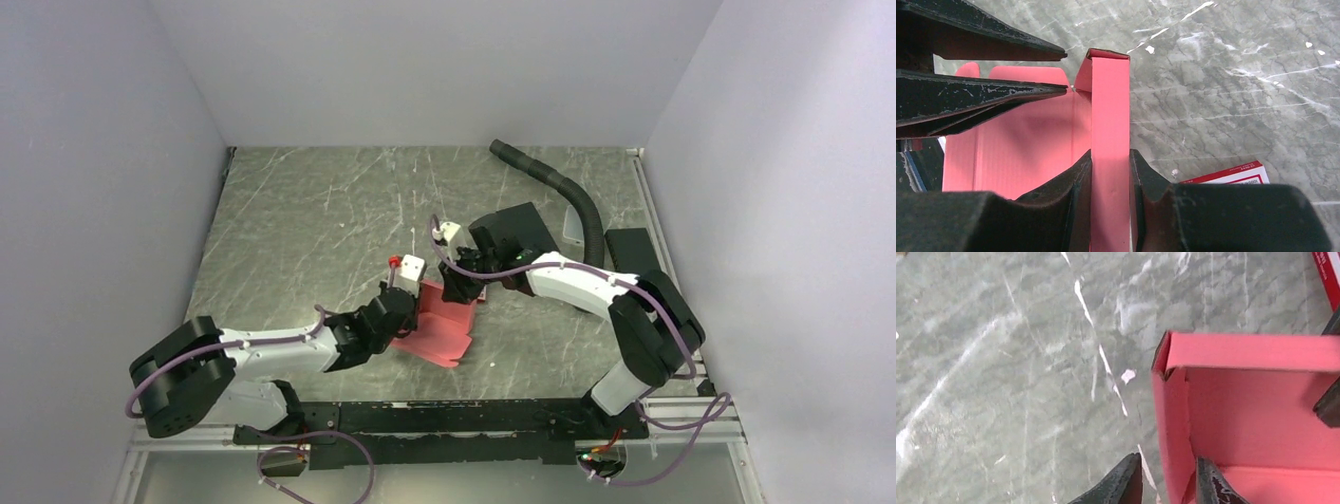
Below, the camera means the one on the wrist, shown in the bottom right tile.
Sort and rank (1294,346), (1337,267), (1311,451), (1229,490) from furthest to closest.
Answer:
(1337,267), (1311,451), (1294,346), (1229,490)

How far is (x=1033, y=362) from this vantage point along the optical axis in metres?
0.23

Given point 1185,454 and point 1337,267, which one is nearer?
point 1185,454

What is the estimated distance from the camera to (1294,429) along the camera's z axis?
15.9cm

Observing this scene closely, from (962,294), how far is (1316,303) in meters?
0.20

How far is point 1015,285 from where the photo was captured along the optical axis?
0.25 metres

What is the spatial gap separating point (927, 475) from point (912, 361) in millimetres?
62

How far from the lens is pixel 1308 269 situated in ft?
0.76

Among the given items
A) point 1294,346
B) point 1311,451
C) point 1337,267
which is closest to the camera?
point 1294,346

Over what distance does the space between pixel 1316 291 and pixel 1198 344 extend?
132mm

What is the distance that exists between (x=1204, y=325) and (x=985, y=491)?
14.3 cm

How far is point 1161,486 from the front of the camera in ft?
0.68

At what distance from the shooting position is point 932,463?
0.733 ft

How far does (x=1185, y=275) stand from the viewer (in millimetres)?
238

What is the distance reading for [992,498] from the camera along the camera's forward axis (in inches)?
8.45

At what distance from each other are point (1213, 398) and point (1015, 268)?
15.0 centimetres

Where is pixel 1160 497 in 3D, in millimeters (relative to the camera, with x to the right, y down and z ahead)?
(22, 61, 204)

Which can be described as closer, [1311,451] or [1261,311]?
[1311,451]

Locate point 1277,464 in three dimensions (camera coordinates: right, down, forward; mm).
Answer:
(72, 39, 175)

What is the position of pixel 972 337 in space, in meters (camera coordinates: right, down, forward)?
(-0.078, -0.021, 0.241)

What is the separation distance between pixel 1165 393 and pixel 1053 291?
0.429ft

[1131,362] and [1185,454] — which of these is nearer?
[1185,454]

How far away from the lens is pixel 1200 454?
177 mm
